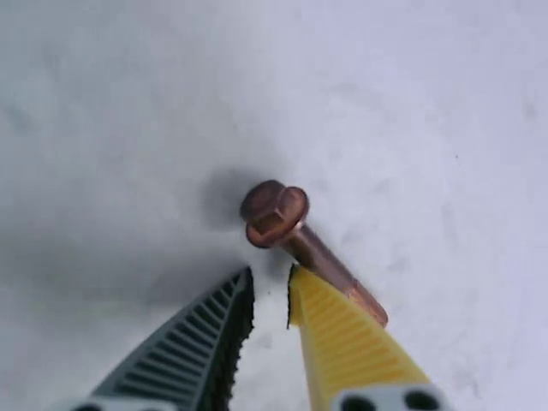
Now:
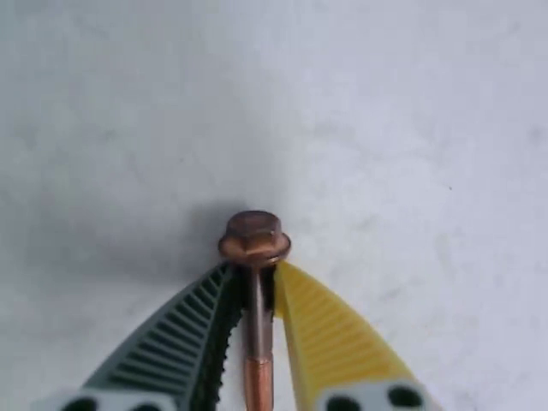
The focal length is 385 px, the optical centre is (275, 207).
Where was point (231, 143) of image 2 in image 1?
[232, 82]
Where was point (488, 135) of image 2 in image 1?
[470, 99]
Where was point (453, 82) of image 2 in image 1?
[440, 42]
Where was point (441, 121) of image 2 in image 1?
[429, 80]
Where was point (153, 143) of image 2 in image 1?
[153, 74]
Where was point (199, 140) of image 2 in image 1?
[200, 76]
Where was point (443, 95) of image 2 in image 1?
[431, 54]
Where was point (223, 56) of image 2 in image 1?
out of view
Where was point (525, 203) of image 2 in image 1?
[500, 168]
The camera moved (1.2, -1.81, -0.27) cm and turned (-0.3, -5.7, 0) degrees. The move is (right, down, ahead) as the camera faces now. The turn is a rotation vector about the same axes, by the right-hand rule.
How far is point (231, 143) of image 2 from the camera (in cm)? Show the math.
In image 1: (232, 82)
Lens distortion: small
Corrected for the turn = (232, 82) rotated by (0.3, 5.7, 0) degrees = (270, 81)
Shift in y = 81 − 143 = -62 px
Pixels from centre = 81 − 207 = -126 px
Depth = (focal length × move down − pixels from centre × move ahead) ÷ shift = (385 × (-1.81) − (-126) × (-0.27)) ÷ (-62) = (-696.85 − 34.02) ÷ (-62) = -730.87 ÷ (-62) = 11.8 cm
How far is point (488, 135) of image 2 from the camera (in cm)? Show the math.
In image 1: (470, 99)
Lens distortion: small
Corrected for the turn = (470, 99) rotated by (0.3, 5.7, 0) degrees = (521, 90)
Shift in y = 90 − 135 = -45 px
Pixels from centre = 90 − 207 = -117 px
Depth = (focal length × move down − pixels from centre × move ahead) ÷ shift = (385 × (-1.81) − (-117) × (-0.27)) ÷ (-45) = (-696.85 − 31.59) ÷ (-45) = -728.44 ÷ (-45) = 16.2 cm
